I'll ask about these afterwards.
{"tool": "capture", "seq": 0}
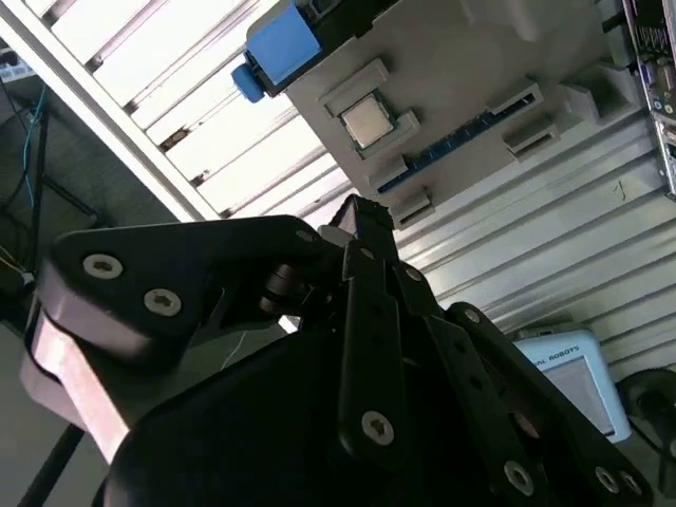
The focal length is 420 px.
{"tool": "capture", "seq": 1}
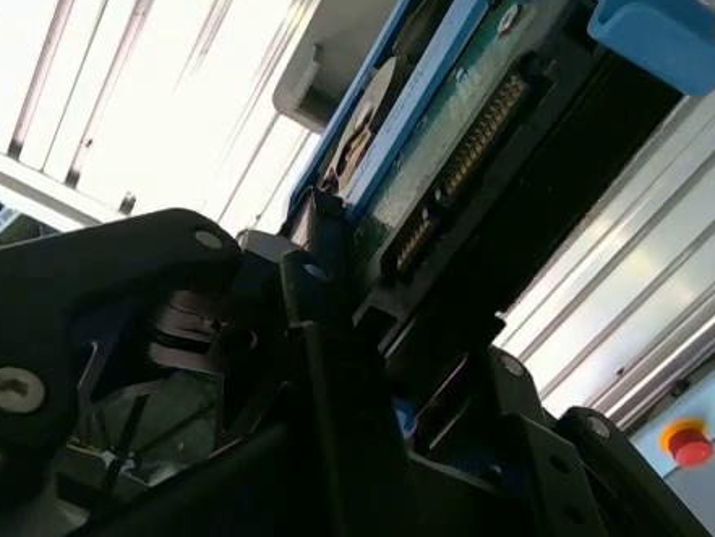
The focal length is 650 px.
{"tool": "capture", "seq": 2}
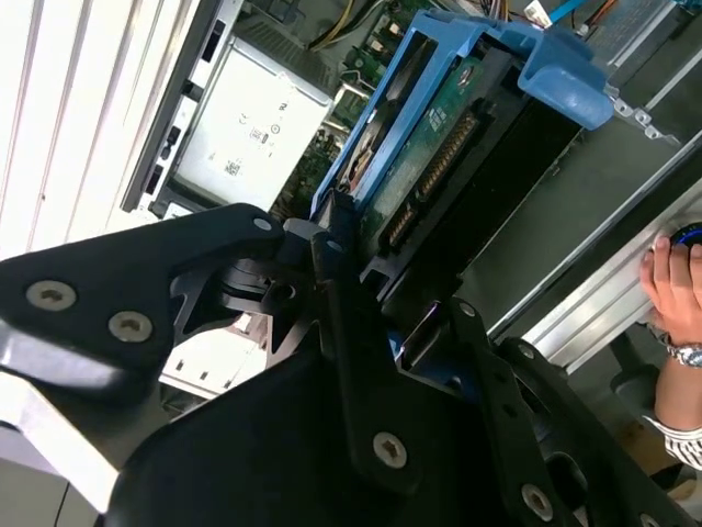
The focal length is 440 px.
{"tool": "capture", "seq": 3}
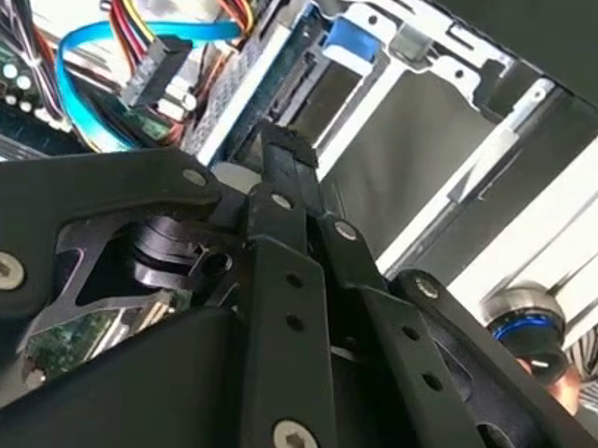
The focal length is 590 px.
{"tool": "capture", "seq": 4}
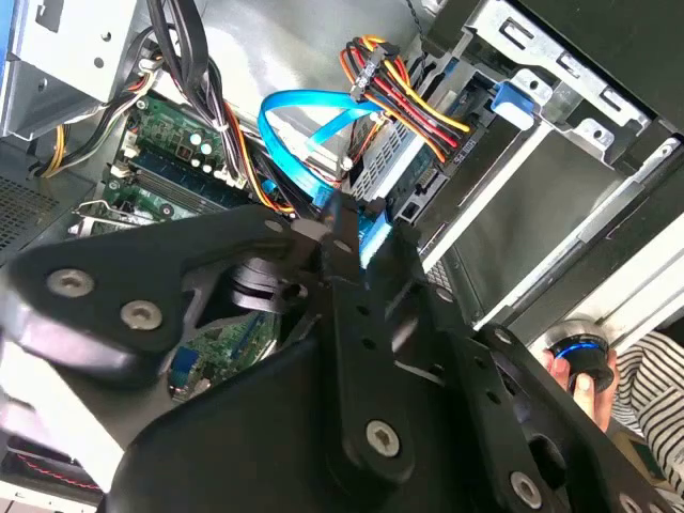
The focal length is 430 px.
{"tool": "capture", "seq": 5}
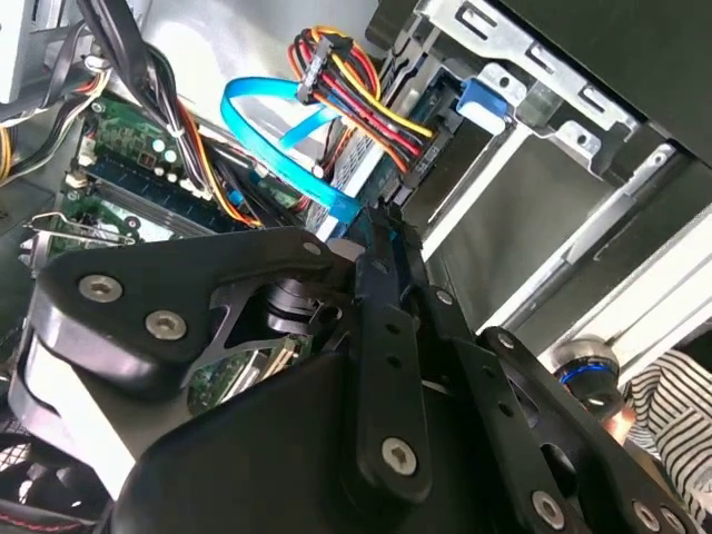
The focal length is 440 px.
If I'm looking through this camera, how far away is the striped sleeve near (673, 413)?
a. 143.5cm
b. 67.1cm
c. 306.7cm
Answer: b
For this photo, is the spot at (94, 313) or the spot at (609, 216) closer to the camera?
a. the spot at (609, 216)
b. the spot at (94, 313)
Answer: b
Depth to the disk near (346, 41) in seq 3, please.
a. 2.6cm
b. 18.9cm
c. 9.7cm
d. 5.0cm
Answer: b
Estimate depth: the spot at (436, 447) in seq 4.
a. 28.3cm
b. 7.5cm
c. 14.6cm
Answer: b
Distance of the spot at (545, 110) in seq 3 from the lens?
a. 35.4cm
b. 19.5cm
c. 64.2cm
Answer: b
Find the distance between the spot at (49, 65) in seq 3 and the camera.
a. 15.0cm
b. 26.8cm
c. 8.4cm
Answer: b
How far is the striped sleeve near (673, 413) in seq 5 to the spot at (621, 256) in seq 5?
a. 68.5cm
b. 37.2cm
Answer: a
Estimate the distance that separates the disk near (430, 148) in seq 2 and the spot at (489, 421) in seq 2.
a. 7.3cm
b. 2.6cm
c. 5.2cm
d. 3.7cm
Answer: a
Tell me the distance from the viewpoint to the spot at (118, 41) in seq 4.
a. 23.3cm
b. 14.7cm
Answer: b
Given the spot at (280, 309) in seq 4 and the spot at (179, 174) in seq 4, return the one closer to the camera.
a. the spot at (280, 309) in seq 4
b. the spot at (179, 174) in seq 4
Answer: a
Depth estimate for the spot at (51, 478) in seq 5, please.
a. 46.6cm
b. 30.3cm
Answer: b
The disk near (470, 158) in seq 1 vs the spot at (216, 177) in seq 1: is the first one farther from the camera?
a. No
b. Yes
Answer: a
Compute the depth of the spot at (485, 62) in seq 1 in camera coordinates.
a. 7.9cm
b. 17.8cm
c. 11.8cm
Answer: c
